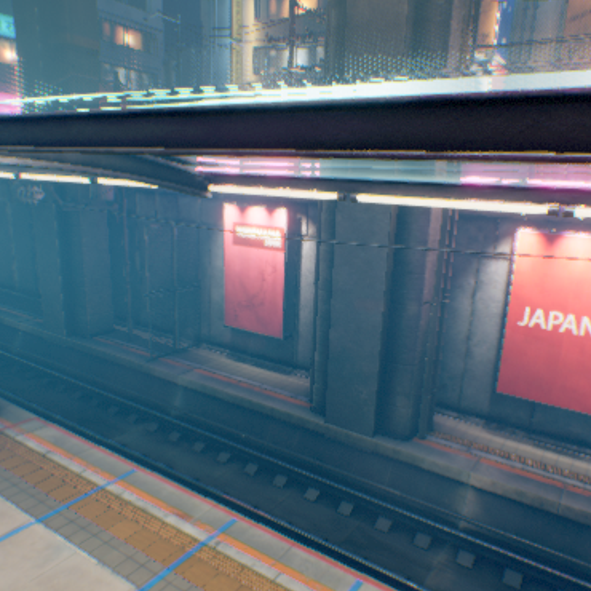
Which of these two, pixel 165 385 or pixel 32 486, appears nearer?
pixel 32 486

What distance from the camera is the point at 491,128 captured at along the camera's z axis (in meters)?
2.17

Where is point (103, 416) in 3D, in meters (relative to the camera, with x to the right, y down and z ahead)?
(-6.37, 4.06, 17.10)

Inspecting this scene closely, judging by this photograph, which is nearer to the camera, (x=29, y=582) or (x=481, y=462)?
(x=29, y=582)

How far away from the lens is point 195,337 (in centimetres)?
2087

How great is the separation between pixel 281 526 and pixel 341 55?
11.3 meters

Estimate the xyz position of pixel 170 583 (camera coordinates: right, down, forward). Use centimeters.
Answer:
(-210, 487, 845)

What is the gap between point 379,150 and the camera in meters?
2.47

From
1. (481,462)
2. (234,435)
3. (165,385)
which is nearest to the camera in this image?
(481,462)

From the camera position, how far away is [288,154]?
8.78 ft

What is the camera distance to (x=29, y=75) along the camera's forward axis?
19.6m

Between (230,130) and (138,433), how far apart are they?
14.8m

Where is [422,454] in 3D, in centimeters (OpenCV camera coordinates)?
(327, 410, 1277)

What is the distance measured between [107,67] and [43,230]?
83.6 feet

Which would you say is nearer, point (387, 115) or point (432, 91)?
point (387, 115)

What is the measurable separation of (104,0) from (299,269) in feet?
109

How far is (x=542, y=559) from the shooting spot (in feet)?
36.0

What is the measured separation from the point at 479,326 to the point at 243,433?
773 centimetres

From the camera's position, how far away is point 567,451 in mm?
13067

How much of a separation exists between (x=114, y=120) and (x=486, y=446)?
12644mm

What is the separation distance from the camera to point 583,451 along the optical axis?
12.9 metres

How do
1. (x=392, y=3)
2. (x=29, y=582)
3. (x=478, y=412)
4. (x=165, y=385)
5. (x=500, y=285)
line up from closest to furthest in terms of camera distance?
1. (x=29, y=582)
2. (x=392, y=3)
3. (x=500, y=285)
4. (x=478, y=412)
5. (x=165, y=385)

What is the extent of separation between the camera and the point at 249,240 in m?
17.5
